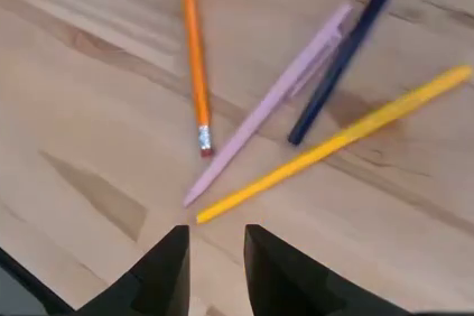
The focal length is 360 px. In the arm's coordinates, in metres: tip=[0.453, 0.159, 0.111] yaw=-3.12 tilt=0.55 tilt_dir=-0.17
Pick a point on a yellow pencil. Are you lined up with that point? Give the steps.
Yellow pencil: pixel (337, 143)
Where the gripper would land: (309, 168)
Error right in the image ≈ 0.013 m
Error up in the image ≈ 0.015 m
Image right, in the arm's axes = (cos(yaw), sin(yaw)) = (cos(-3.12), sin(-3.12)) = (-1.000, -0.022)
Image up, in the arm's axes = (-sin(yaw), cos(yaw)) = (0.022, -1.000)
Move = error right × image right + error up × image up = 0.013 × (-1.000, -0.022) + 0.015 × (0.022, -1.000) = (-0.013, -0.015) m
Goal = tip + move = (0.453, 0.159) + (-0.013, -0.015) = (0.440, 0.144) m
Length of the move = √((-0.013)² + (-0.015)²) = 0.01985 m
Lined up (within 0.02 m)? 0.01985 < 0.02, so yes
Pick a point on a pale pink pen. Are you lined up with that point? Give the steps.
Pale pink pen: pixel (271, 102)
Where the gripper would land: (309, 168)
Error right in the image ≈ -0.022 m
Error up in the image ≈ 0.034 m
Image right, in the arm's axes = (cos(yaw), sin(yaw)) = (cos(-3.12), sin(-3.12)) = (-1.000, -0.022)
Image up, in the arm's axes = (-sin(yaw), cos(yaw)) = (0.022, -1.000)
Move = error right × image right + error up × image up = -0.022 × (-1.000, -0.022) + 0.034 × (0.022, -1.000) = (0.023, -0.034) m
Goal = tip + move = (0.453, 0.159) + (0.023, -0.034) = (0.476, 0.125) m
Length of the move = √(0.023² + (-0.034)²) = 0.041 m
Lined up (within 0.02 m)? 0.041 ≥ 0.02, so no
